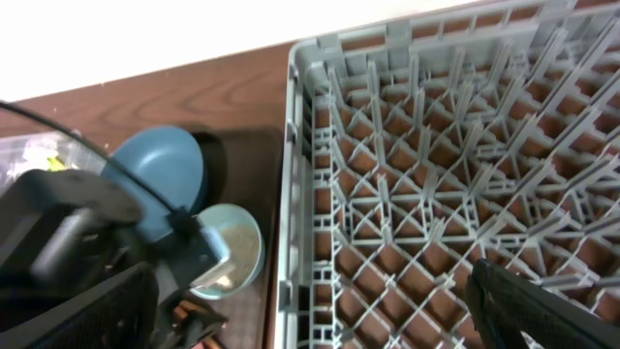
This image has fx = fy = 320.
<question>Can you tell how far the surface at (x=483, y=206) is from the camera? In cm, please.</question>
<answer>It's roughly 37cm from the lens.</answer>
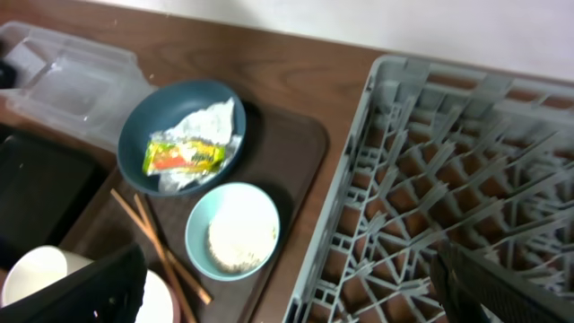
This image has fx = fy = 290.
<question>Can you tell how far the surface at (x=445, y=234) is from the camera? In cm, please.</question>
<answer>It's roughly 36cm from the lens.</answer>
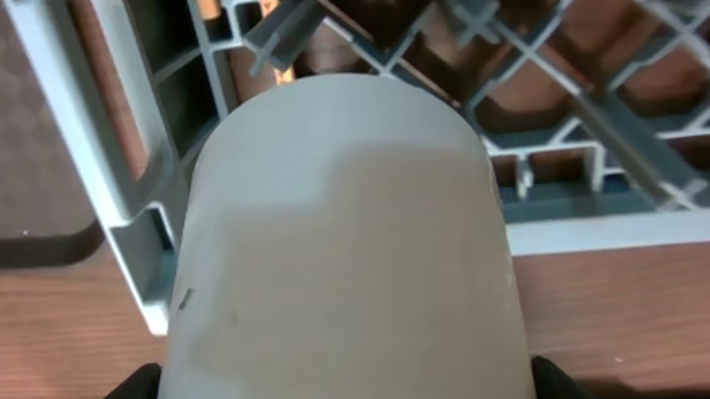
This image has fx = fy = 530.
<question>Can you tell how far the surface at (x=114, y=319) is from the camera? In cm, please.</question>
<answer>It's roughly 31cm from the lens.</answer>
